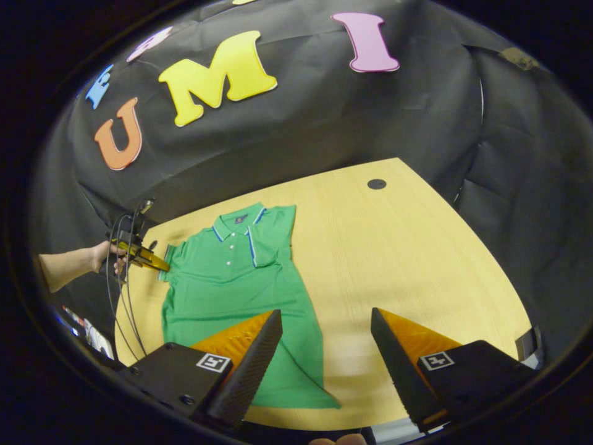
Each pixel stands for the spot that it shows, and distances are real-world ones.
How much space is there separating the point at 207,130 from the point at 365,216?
1.809 ft

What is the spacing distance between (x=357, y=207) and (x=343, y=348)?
355mm

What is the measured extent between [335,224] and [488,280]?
1.161ft

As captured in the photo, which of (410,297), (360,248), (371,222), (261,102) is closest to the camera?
(410,297)

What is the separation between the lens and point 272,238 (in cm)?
46.2

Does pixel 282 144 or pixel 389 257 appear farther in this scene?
pixel 282 144

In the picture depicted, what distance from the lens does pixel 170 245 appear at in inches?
23.04

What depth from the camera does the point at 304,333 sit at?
0.886 feet

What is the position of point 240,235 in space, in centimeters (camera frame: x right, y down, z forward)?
(-15.1, 3.9, 52.1)

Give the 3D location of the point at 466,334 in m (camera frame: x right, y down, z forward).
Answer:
(0.241, 0.188, 0.163)

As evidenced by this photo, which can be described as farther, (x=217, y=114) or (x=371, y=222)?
(x=217, y=114)

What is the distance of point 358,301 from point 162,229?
2.773ft

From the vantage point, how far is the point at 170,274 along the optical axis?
1.600 ft

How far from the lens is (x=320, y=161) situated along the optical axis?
0.622 meters

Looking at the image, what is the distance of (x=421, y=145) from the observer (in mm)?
543

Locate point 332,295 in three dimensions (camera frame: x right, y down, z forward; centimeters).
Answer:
(5.8, 14.0, 30.9)

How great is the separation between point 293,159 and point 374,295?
1.679 feet

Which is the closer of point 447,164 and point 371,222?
point 371,222

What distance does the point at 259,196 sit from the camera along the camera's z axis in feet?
2.160

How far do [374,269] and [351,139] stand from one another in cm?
46.1

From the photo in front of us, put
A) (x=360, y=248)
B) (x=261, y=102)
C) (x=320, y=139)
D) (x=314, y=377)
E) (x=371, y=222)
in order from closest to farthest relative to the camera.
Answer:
(x=314, y=377)
(x=360, y=248)
(x=371, y=222)
(x=261, y=102)
(x=320, y=139)

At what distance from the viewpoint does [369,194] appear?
0.495 metres

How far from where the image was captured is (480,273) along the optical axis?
0.221 m
